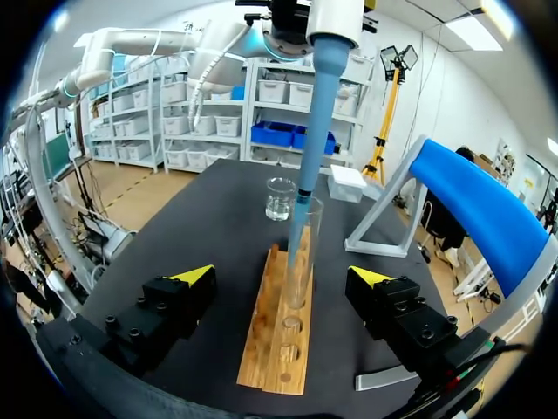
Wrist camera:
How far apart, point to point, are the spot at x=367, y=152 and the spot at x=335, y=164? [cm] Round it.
47 centimetres
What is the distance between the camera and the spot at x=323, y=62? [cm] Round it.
6 centimetres
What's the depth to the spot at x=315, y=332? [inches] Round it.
9 inches
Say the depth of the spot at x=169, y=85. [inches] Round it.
58 inches
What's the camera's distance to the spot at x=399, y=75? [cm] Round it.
115 centimetres
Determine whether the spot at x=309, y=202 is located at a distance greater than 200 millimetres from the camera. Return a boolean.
false
